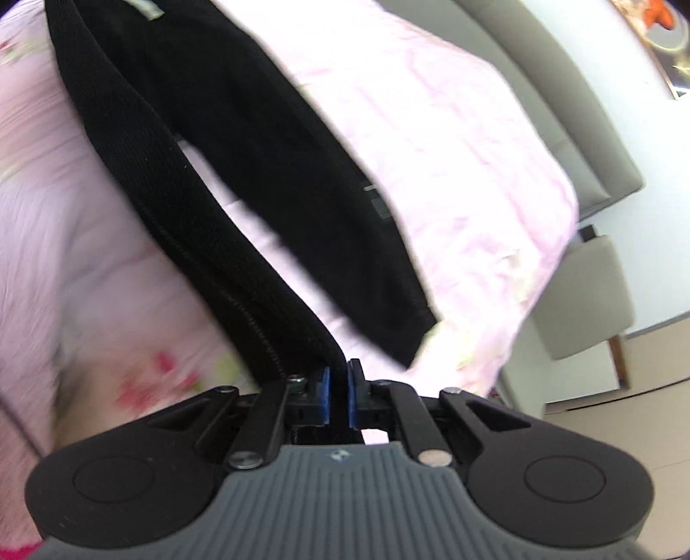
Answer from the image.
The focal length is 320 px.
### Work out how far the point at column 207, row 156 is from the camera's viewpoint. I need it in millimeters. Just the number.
317

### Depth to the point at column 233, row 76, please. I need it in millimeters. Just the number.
379

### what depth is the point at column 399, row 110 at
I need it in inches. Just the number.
23.9

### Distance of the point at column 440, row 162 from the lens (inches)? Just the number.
24.3

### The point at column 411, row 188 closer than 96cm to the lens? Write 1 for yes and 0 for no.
1

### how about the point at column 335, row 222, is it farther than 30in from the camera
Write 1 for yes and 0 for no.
0

